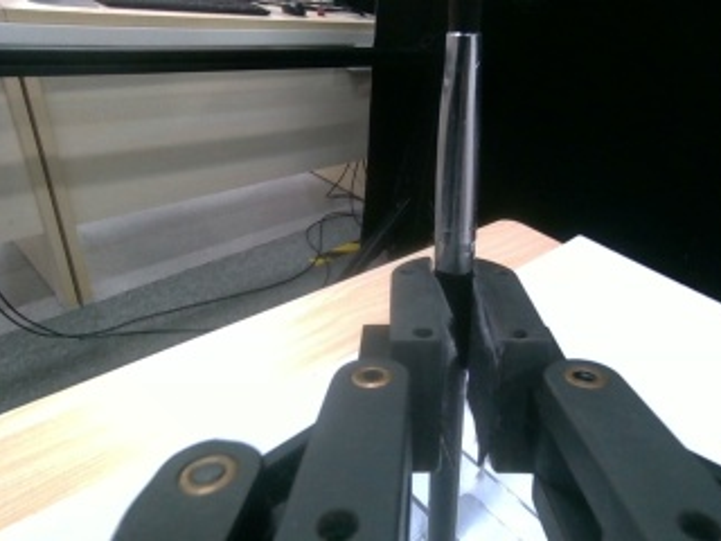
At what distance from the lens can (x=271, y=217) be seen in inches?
75.61

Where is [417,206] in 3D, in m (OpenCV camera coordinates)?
(0.179, -0.198, 1.500)

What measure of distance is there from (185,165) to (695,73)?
4.145 ft

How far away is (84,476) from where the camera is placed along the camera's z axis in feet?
0.98

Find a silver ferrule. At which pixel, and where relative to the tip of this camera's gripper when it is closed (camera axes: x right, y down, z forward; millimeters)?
(458, 158), offset (-1, -28, -22)

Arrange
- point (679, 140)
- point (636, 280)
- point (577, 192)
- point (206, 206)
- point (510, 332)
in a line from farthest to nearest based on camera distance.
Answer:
point (206, 206)
point (577, 192)
point (679, 140)
point (636, 280)
point (510, 332)

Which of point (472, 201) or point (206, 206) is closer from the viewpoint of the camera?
point (472, 201)

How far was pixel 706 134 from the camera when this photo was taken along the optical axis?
0.88 metres

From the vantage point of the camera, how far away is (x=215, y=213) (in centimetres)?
180.6

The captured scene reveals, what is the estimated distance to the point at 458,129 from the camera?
0.290 ft

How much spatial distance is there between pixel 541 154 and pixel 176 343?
1.09m

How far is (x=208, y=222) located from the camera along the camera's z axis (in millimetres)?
1778

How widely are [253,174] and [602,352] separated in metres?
1.37

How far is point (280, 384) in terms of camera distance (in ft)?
1.21

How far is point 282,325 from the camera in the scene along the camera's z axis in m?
0.42

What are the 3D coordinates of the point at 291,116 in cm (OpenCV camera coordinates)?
(-21.6, -49.3, 158.5)

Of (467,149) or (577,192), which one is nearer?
(467,149)

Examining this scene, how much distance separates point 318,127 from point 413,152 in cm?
42.4
